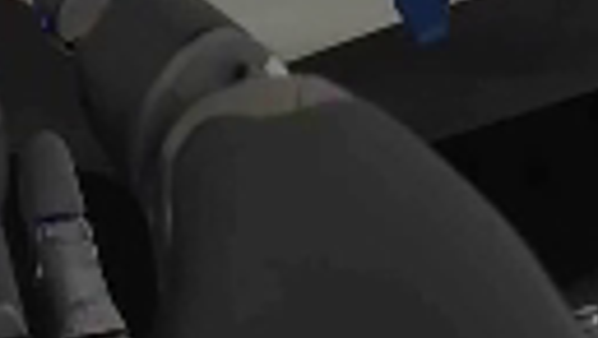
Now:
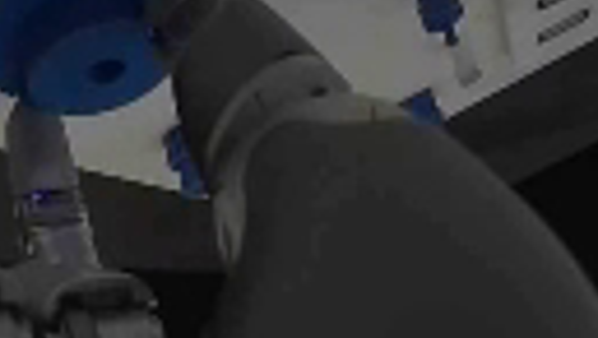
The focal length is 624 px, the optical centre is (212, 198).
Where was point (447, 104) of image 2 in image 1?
out of view
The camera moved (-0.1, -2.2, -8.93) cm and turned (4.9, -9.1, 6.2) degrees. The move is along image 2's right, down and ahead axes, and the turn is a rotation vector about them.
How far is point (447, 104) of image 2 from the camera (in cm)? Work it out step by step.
In image 1: out of view, so can't triangulate
Depth by eye ~ 31.2 cm
